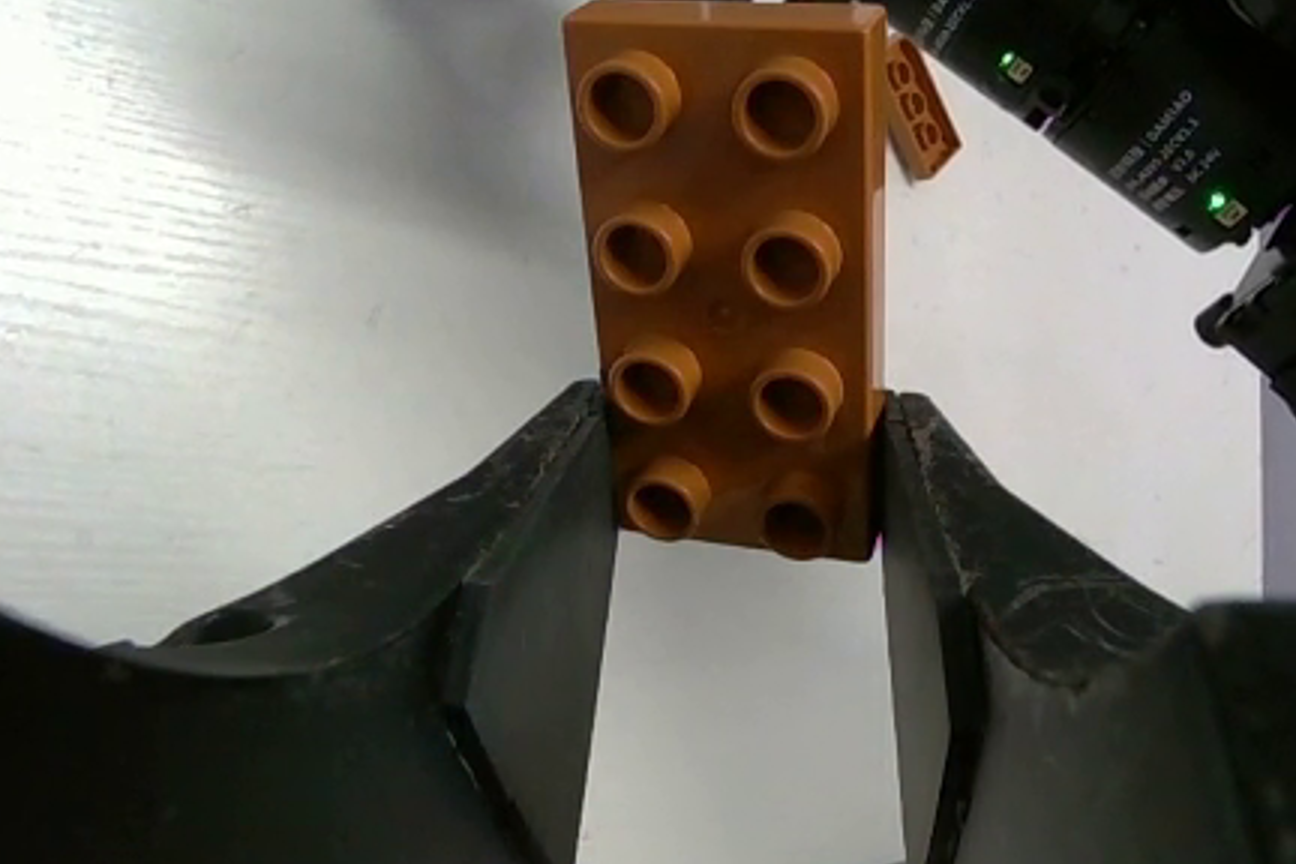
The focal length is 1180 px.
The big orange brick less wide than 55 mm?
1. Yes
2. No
1. Yes

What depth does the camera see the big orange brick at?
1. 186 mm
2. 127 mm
2. 127 mm

